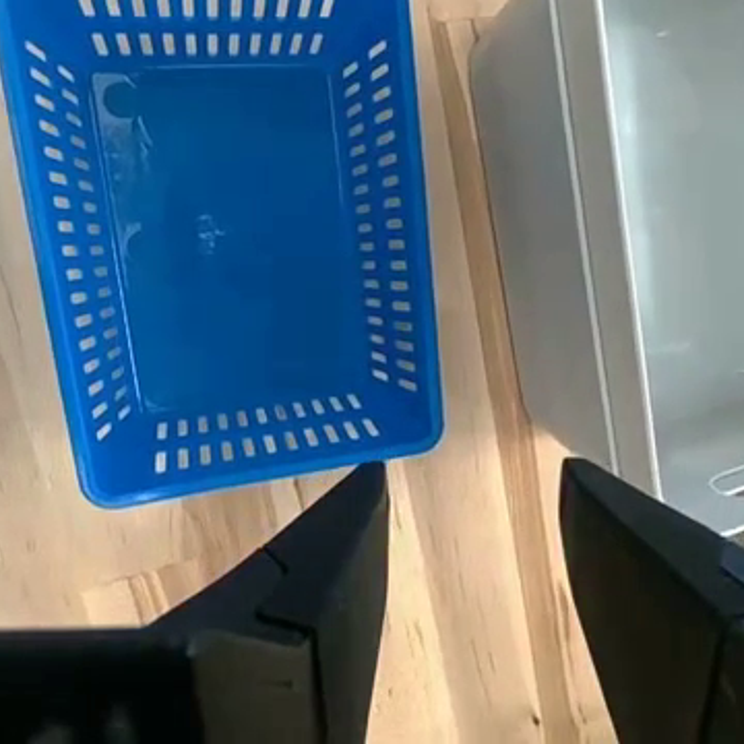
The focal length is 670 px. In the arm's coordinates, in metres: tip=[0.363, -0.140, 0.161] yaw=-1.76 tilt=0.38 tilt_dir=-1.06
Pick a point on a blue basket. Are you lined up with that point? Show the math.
Blue basket: pixel (213, 114)
Going straight down, the gripper lands at: (320, 373)
Gap right in the image ~ -0.038 m
Gap up in the image ~ 0.097 m
Image right, in the arm's axes = (cos(yaw), sin(yaw)) = (cos(-1.76), sin(-1.76)) = (-0.188, -0.982)
Image up, in the arm's axes = (-sin(yaw), cos(yaw)) = (0.982, -0.188)
Move = gap right * image right + gap up * image up = -0.038 * (-0.188, -0.982) + 0.097 * (0.982, -0.188) = (0.102, 0.019) m
New position = tip + move = (0.363, -0.140) + (0.102, 0.019) = (0.465, -0.121) m
Length of the move = sqrt(0.102**2 + 0.019**2) = 0.104 m
Lined up (within 0.02 m)? 0.104 >= 0.02, so no
